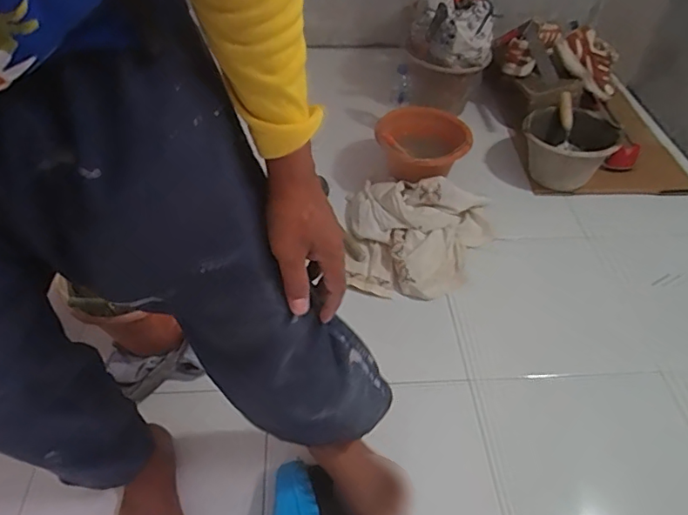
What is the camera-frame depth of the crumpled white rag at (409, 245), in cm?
128.7
